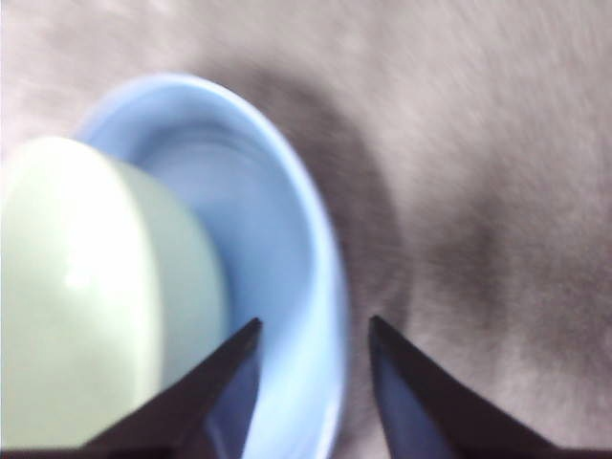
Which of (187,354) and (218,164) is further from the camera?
(218,164)

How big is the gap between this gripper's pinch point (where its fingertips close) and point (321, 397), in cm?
4.0

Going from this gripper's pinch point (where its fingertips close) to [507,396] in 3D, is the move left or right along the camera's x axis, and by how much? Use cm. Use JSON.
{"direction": "right", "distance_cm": 5.6}

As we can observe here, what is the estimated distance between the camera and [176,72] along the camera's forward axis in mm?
222

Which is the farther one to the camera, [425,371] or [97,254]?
[97,254]

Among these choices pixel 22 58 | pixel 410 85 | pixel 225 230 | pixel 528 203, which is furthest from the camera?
pixel 22 58

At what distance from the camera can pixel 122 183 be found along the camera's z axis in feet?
0.453

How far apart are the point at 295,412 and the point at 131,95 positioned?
5.90 inches

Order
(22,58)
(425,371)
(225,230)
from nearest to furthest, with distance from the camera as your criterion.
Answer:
(425,371) < (225,230) < (22,58)

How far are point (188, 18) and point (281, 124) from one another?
88 millimetres

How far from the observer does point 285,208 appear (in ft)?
0.555

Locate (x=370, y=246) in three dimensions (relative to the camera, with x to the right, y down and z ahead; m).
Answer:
(0.020, 0.006, 0.154)

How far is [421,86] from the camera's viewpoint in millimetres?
146

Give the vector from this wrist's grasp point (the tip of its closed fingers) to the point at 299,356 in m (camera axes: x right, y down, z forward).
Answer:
(-0.006, 0.018, 0.038)

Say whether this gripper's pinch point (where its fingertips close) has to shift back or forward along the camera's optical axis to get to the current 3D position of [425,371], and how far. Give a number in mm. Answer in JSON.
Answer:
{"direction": "back", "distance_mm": 34}

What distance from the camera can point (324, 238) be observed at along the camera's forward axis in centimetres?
13.7

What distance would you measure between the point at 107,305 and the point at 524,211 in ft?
0.576

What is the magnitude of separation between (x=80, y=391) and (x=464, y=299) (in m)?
0.164

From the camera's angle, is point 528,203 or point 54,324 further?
point 54,324

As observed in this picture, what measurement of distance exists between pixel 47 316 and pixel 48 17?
234 mm

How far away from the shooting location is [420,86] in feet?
0.480

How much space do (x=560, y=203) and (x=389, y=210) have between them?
0.052m

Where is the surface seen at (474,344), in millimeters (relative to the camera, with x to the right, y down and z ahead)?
(49, 36, 133)

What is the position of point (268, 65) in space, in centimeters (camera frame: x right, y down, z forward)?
(-1.9, -7.0, 18.5)

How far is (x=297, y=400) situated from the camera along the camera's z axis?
160mm

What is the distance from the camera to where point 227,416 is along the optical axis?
0.089 m

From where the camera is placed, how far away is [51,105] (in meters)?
0.303
